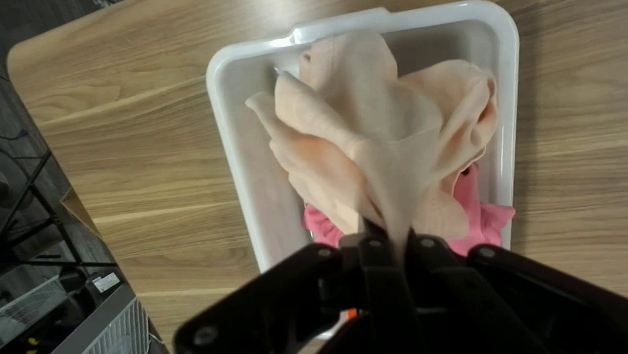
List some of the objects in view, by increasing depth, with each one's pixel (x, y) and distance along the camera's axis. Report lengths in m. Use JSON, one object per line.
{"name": "white plastic bin", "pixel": [481, 33], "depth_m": 0.284}
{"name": "white wire basket", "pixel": [128, 333], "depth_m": 1.863}
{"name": "white wire basket", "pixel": [16, 316], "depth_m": 2.073}

